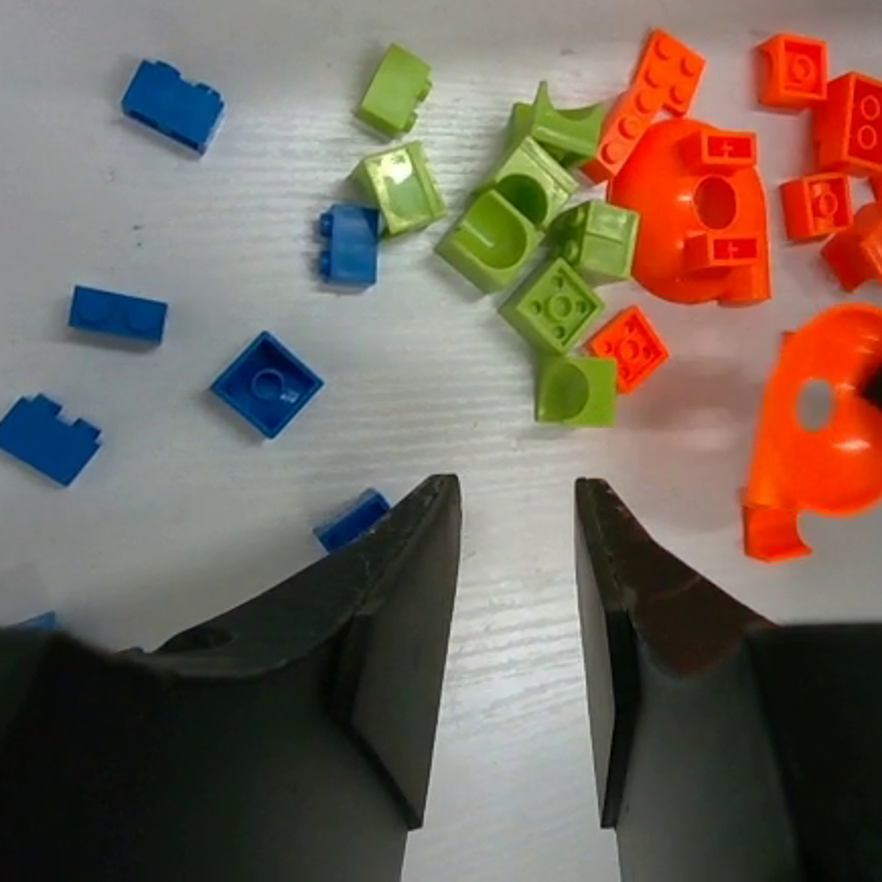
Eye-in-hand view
**Question:** How far would the fingers have to move in a straight line to touch the lime green lego at <402, 80>, in inches? Return JSON.
**Answer:** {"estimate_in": 3.6}

**Question:** By how much, and which way, is the small blue brick at <181, 110> off to the side of the gripper, in inches? Return JSON. Count right as positive.
**Answer:** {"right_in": -2.6}

**Question:** How far would my fingertips travel in a straight line to get to the green brick at <556, 305>, in inches? Return JSON.
**Answer:** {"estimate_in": 2.0}

**Question:** Tell me the distance between the camera and the small blue brick at <181, 110>. Give it in inches. Return JSON.
**Answer:** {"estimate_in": 5.9}

